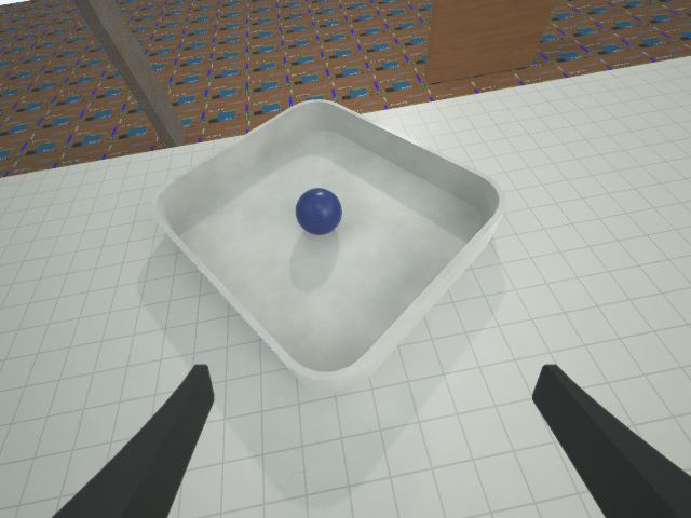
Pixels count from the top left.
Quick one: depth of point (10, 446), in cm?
22.8 centimeters.

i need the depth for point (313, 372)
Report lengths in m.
0.201 meters.

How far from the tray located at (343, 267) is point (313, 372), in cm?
10.9 centimeters.

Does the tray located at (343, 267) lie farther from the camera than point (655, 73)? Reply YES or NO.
NO.

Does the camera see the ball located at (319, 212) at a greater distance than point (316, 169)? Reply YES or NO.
NO.

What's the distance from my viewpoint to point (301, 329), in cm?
25.7 centimeters.

